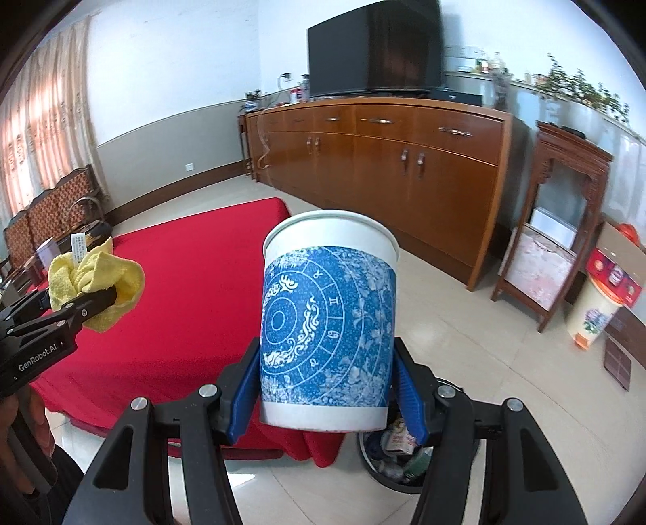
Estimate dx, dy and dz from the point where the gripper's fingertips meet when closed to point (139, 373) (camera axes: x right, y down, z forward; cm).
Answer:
(-26.0, 9.5, 12.5)

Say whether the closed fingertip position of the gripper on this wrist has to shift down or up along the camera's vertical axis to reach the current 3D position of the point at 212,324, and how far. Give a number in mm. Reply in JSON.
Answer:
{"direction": "down", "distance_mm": 25}

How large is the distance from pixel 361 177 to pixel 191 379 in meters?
1.259

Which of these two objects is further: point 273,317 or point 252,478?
point 252,478

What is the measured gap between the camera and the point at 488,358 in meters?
0.712

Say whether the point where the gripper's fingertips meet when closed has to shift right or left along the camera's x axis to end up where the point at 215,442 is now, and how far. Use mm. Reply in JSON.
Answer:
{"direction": "left", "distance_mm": 32}

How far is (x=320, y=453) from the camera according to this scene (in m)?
0.382

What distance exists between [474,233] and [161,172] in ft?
9.649

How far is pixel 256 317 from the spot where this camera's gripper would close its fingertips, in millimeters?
208

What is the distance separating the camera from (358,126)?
43.27 inches

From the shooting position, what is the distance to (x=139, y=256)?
1.600 ft

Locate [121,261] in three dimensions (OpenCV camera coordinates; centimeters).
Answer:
(-14.5, -1.2, 13.2)

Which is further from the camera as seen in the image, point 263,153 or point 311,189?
point 263,153

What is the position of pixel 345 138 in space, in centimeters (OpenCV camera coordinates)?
(11.2, -77.6, 121.1)

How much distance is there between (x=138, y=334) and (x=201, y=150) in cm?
279.1

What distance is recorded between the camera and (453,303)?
3.073 feet

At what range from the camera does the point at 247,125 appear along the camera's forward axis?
2.056 m

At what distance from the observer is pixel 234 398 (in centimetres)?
7.1

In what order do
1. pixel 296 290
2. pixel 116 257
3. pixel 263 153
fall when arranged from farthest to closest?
pixel 263 153 → pixel 116 257 → pixel 296 290

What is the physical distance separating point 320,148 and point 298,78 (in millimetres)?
1171

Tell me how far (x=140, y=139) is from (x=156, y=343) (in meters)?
2.804

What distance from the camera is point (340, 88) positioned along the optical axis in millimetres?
1356

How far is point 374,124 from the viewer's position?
1.012m

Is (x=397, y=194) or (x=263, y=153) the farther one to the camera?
(x=263, y=153)

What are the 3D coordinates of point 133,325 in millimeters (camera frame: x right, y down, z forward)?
(-312, 75, 309)

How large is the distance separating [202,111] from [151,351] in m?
2.885

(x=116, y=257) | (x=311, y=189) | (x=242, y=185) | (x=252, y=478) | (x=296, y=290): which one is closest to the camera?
(x=296, y=290)
